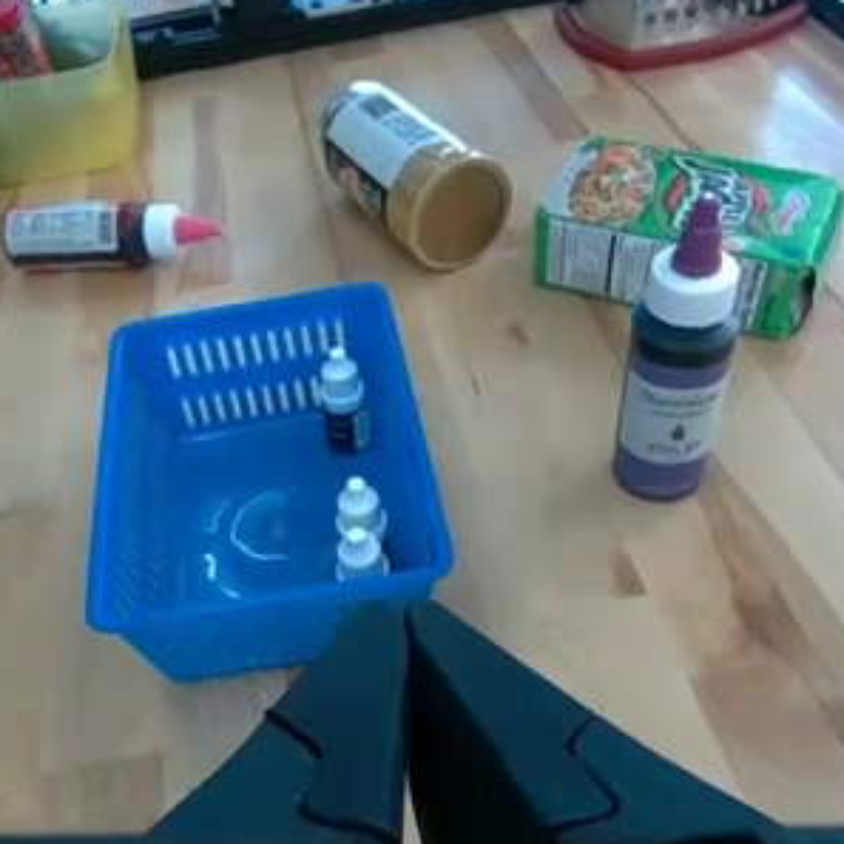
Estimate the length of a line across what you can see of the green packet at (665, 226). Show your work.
Physical span ≈ 12.3 cm
Endpoints: (543, 198), (822, 263)
Span in the image = √((822 - 543)² + (263 - 198)²) = 286 px
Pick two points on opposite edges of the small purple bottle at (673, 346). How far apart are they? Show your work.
Physical span ≈ 3.2 cm
Endpoints: (633, 341), (731, 355)
Span in the image = √((731 - 633)² + (355 - 341)²) = 99 px
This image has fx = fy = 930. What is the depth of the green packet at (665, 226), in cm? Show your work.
Depth = focal length × physical span / span in the image = 930 × 12.3 / 286 = 40.0 cm
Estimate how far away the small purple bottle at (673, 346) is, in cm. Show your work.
Depth = focal length × physical span / span in the image = 930 × 3.2 / 99 = 30.1 cm
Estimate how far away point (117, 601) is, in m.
0.30
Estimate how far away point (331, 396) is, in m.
0.37
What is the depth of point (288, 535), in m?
0.37
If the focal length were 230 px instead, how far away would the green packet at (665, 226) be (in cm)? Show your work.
Depth = focal length × physical span / span in the image = 230 × 12.3 / 286 = 9.9 cm
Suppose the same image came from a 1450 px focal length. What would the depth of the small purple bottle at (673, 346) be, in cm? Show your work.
Depth = focal length × physical span / span in the image = 1450 × 3.2 / 99 = 46.9 cm
